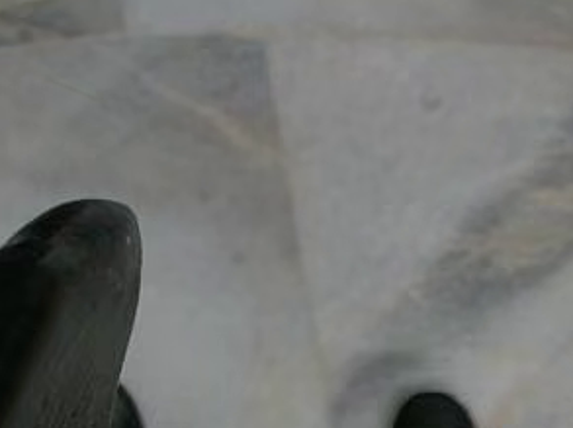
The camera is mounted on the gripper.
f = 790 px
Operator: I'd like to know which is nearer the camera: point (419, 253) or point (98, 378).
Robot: point (98, 378)
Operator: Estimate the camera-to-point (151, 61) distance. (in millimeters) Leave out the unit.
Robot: 720
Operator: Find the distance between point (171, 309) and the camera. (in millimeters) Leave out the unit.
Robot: 693
